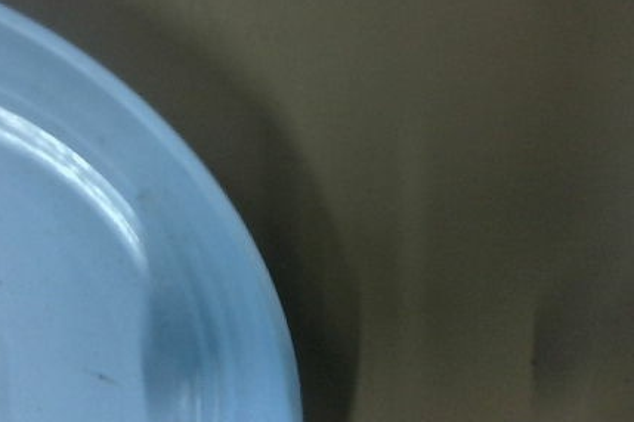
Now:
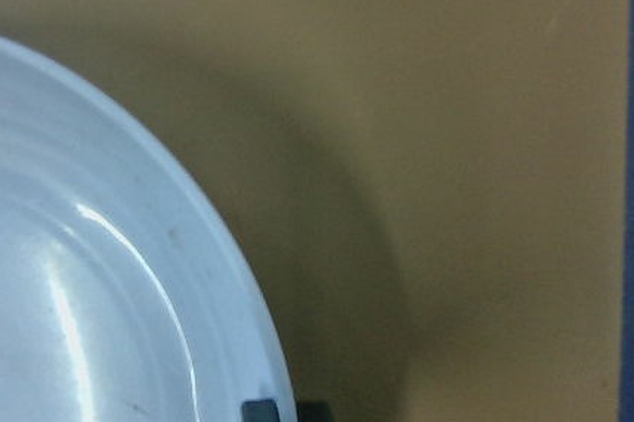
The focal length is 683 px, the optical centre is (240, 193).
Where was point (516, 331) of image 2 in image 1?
[577, 167]
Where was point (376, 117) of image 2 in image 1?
out of view
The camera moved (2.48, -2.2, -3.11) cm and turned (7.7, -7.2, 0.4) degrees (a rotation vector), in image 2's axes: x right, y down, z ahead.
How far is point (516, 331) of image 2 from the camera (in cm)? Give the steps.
Same point in image 1: (577, 167)
Lens distortion: small
With the camera's turn undone = (577, 167) rotated by (-7.7, 7.2, -0.4) degrees = (693, 258)
Parallax in x = 693 − 516 = 177 px
Pixels from centre = 693 − 240 = 453 px
Depth = (focal length × move right − pixels from centre × move ahead) ÷ parallax = (683 × 2.48 − 453 × (-3.11)) ÷ 177 = (1693.84 − (-1408.83)) ÷ 177 = 3102.67 ÷ 177 = 17.5 cm
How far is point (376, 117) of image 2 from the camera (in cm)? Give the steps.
Same point in image 1: out of view, so can't triangulate
Estimated depth ≈ 17.5 cm
